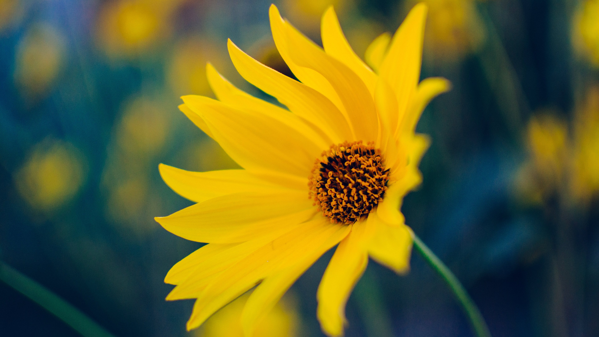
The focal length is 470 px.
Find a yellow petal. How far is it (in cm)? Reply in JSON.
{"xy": [259, 267], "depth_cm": 8.6}
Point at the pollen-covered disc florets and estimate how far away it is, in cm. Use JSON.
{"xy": [348, 181], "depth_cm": 9.8}
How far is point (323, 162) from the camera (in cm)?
10.1
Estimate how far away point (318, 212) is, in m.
0.099
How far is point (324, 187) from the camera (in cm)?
9.8
